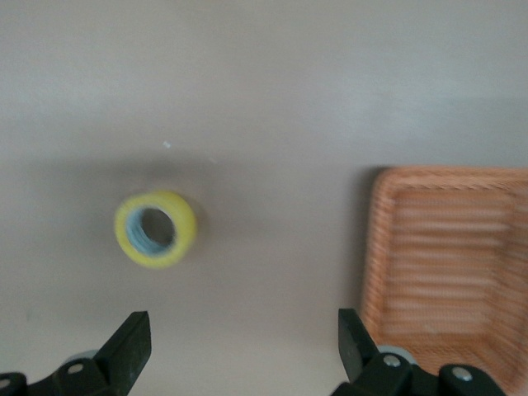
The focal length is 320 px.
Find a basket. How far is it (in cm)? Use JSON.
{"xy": [446, 286], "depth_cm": 49.1}
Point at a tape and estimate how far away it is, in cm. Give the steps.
Pixel: (151, 253)
Opposite edges: (117, 239), (196, 221)
Size in the image = sqrt((196 - 117)^2 + (239 - 221)^2) = 81 px
Real size ≈ 11.4 cm
Depth = focal length * real size / size in the image = 320 * 11.4 / 81 = 45.0 cm
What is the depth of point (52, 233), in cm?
50.4
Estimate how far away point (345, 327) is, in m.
0.135
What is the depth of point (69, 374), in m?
0.100
